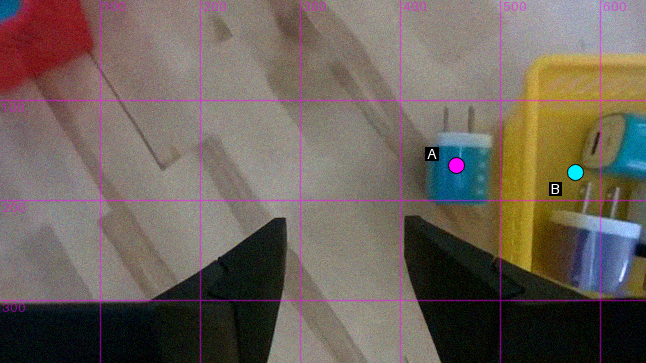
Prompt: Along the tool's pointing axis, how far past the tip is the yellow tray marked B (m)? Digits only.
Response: 0.071

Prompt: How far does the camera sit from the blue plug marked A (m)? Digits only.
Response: 0.162

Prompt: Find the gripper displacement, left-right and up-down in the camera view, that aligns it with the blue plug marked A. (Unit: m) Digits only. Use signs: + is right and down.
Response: 0.056, -0.005

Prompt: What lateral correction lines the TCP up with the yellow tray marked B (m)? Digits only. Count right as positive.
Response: 0.127

